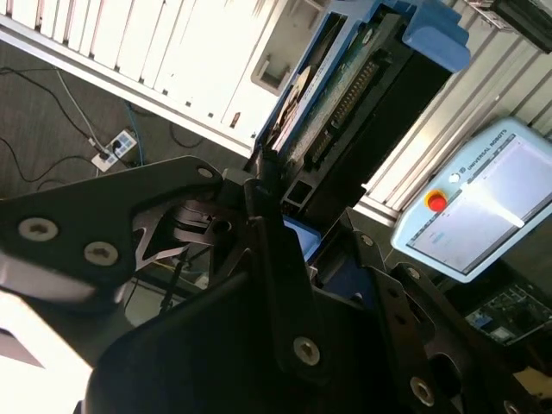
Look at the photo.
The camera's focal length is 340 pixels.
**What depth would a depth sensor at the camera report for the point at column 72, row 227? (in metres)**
0.070

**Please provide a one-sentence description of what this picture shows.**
A black robotic gripper is positioned near a blue and black device with an exposed connector on a slotted metal surface, with a light blue robot control tablet to the right and cables on the floor to the left.

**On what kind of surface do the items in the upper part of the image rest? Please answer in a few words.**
A slotted, light-coloured metal surface.

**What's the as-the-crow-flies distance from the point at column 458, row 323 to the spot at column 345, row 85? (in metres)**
0.083

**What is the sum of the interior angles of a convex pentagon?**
The interior angles of a convex pentagon sum to 540 degrees.

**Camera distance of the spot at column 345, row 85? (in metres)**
0.114

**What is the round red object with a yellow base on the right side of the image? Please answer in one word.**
Button

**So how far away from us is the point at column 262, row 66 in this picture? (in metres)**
0.496

